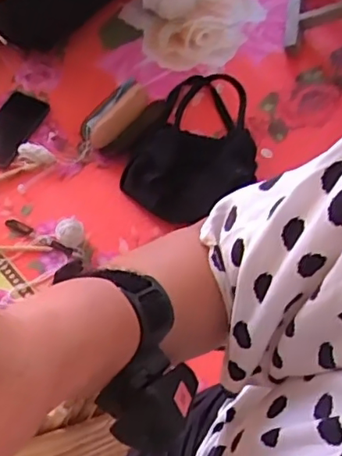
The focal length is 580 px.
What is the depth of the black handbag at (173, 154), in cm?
100.2
